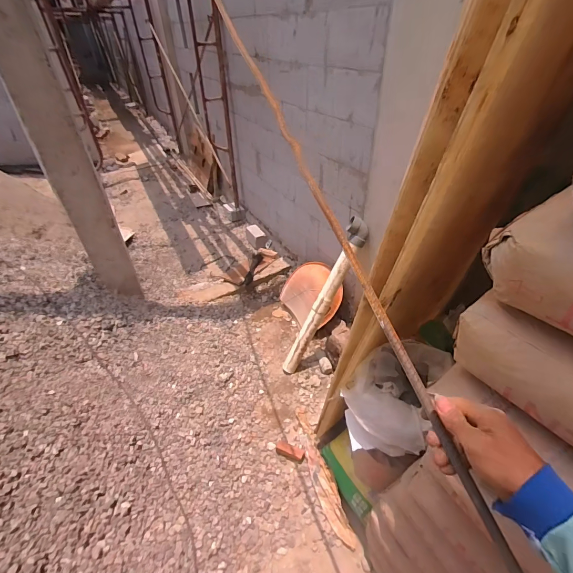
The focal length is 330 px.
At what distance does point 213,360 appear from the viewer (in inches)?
71.31

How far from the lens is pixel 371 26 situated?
1.23 metres

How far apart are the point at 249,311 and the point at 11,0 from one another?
185.5 cm

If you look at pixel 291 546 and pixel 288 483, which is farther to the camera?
pixel 288 483

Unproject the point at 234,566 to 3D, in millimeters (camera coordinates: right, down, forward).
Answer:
(-186, 1000, 1163)

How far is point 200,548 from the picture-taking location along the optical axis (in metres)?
1.17

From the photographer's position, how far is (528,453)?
0.31 meters

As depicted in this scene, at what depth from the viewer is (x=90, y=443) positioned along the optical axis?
4.158ft

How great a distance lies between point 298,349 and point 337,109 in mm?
1234

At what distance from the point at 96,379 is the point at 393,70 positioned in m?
1.77

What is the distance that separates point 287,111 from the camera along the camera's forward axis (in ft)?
6.74

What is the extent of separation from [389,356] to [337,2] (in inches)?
56.14

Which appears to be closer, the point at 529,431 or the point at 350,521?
the point at 529,431

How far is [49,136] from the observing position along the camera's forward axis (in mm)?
1419

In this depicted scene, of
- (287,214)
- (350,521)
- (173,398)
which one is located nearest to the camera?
(350,521)

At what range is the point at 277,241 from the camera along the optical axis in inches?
115.41

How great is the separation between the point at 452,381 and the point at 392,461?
0.60 metres

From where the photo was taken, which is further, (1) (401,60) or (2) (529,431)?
(1) (401,60)

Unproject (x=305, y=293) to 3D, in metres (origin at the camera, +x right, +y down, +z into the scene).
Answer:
(0.120, 0.046, 2.093)

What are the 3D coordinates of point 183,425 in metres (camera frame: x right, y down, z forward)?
(-0.471, 0.632, 1.488)

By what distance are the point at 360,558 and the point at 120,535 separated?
2.806 ft

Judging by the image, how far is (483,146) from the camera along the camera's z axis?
0.50 metres

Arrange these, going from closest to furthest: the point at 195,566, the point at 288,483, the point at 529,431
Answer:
1. the point at 529,431
2. the point at 195,566
3. the point at 288,483
